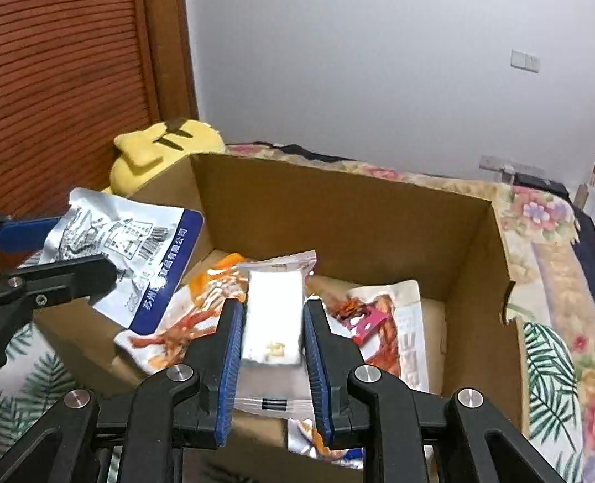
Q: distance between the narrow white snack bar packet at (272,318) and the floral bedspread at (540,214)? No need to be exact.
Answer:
1096 mm
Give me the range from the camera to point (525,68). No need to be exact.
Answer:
1235 mm
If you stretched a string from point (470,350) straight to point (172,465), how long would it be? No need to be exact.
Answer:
219 mm
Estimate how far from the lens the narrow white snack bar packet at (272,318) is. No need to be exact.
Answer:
111 mm
